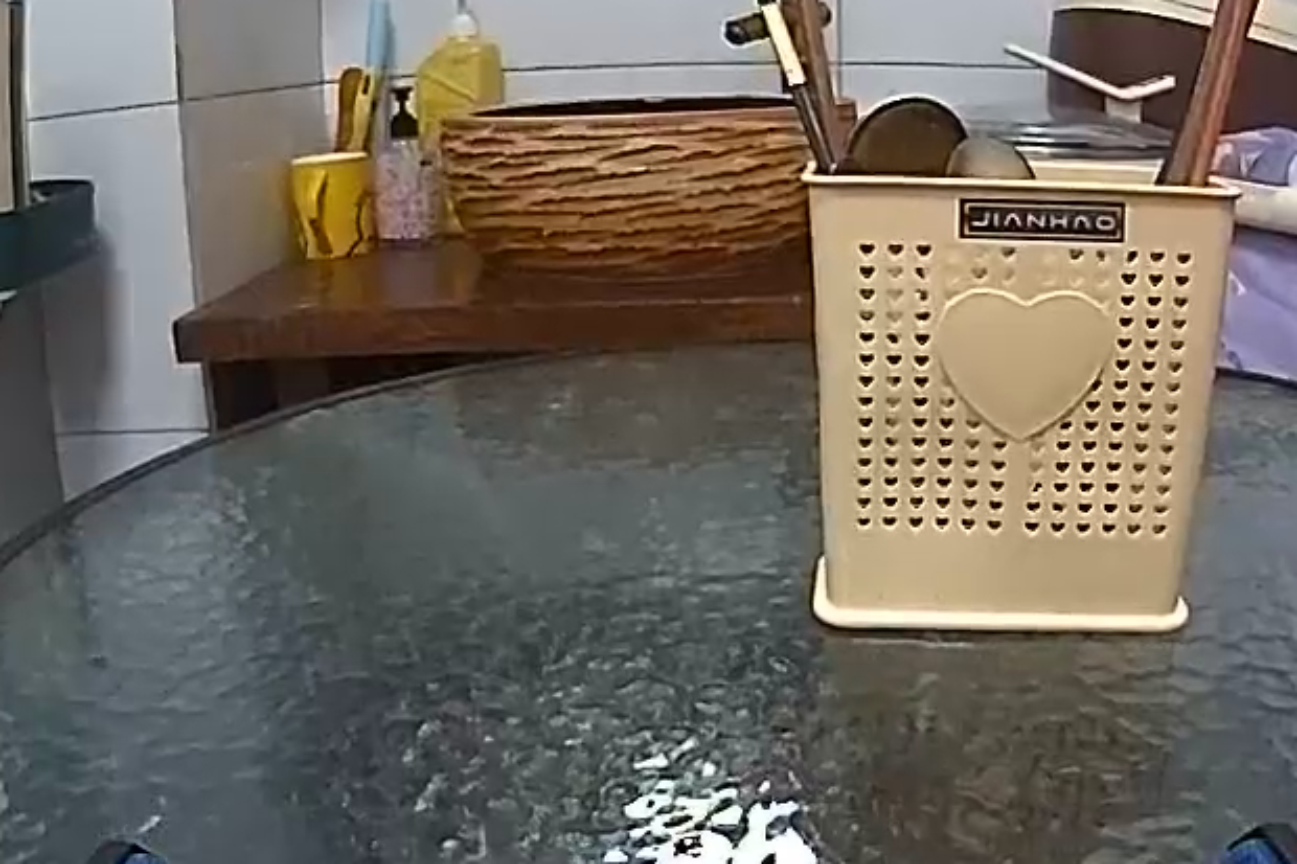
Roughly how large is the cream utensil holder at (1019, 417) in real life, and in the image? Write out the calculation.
True span ~ 13.0 cm
Edge pixels: (821, 402), (1208, 405)
Apparent span = sqrt((1208 - 821)**2 + (405 - 402)**2) = 387 px
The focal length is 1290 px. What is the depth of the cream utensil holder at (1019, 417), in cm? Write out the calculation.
Depth = focal length * true span / apparent span = 1290 * 13.0 / 387 = 43.3 cm
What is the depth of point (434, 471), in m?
0.626
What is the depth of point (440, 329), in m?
1.025
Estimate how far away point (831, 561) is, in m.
0.445
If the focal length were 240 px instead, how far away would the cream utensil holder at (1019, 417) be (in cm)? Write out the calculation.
Depth = focal length * true span / apparent span = 240 * 13.0 / 387 = 8.1 cm
